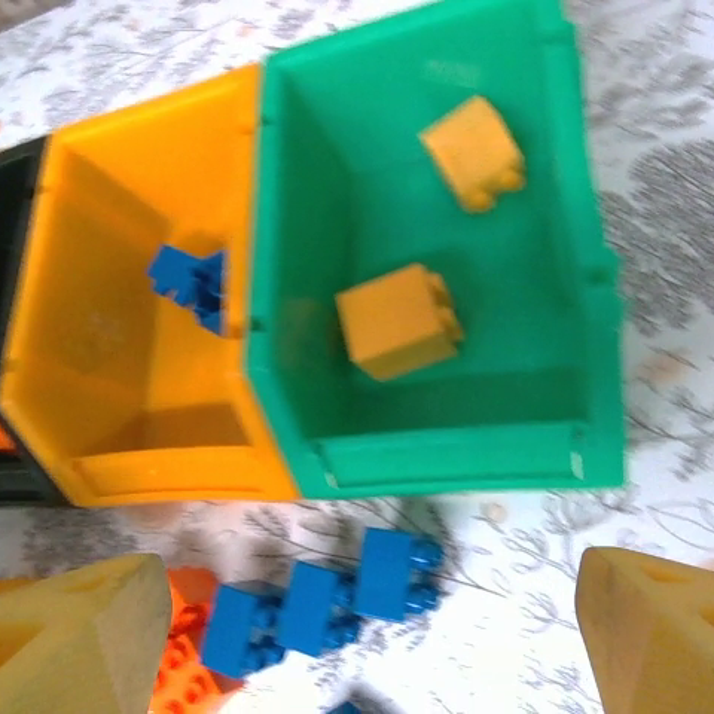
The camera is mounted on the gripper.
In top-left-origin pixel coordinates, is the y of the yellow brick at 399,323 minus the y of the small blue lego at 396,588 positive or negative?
negative
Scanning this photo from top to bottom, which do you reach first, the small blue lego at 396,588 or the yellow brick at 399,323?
the yellow brick
